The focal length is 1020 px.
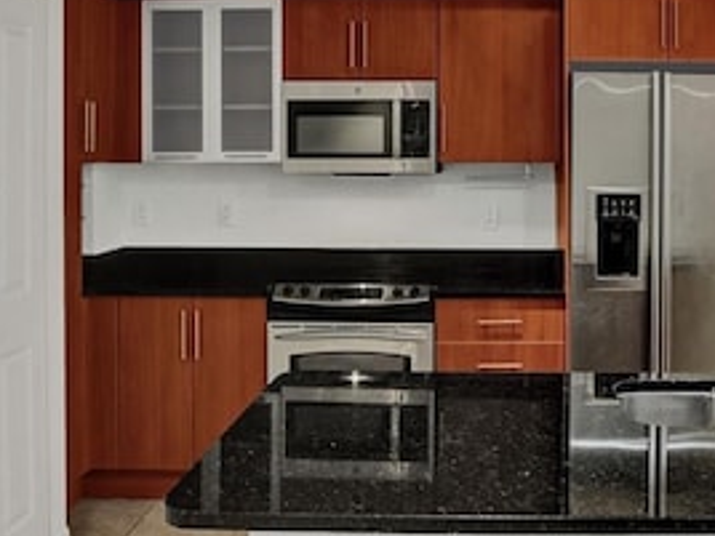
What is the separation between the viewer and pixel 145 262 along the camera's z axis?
4759 millimetres

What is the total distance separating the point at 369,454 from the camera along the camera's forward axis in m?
1.93

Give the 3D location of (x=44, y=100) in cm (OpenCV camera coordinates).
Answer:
(-105, -58, 363)

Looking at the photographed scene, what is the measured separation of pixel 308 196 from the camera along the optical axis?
188 inches

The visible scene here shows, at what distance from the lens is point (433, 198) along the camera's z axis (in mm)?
4694

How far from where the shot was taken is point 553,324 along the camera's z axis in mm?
4069

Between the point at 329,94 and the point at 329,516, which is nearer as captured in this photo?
the point at 329,516

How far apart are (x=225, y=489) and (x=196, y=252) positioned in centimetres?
316

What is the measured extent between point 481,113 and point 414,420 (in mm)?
2345

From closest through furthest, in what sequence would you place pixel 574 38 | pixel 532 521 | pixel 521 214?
1. pixel 532 521
2. pixel 574 38
3. pixel 521 214

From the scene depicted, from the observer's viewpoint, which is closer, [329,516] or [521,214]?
[329,516]

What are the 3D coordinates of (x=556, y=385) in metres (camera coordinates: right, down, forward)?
(0.48, 0.28, 2.44)

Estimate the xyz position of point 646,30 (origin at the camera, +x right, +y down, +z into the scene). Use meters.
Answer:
(1.14, -0.93, 3.85)

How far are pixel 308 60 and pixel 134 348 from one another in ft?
4.50

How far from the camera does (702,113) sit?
3.77 m

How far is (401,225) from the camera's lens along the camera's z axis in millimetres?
4730

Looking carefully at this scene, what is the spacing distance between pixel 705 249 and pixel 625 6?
3.30 ft

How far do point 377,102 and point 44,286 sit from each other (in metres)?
1.47

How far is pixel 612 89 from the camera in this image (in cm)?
383

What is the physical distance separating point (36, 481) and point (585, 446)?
2366 millimetres

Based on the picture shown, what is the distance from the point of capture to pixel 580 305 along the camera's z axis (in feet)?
12.9

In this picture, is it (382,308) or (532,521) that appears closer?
(532,521)

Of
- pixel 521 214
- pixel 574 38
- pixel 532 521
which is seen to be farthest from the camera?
pixel 521 214
